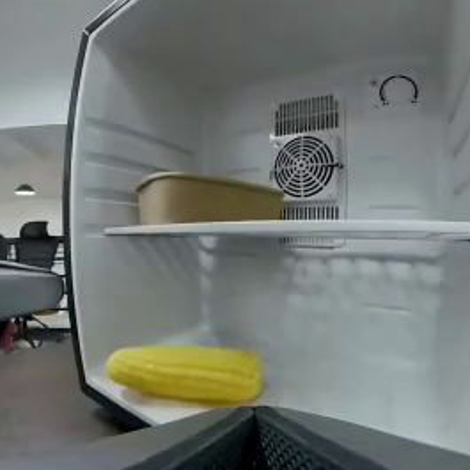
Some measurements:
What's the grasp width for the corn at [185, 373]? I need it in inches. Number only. 2.1
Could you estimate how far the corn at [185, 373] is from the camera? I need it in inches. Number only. 9.0
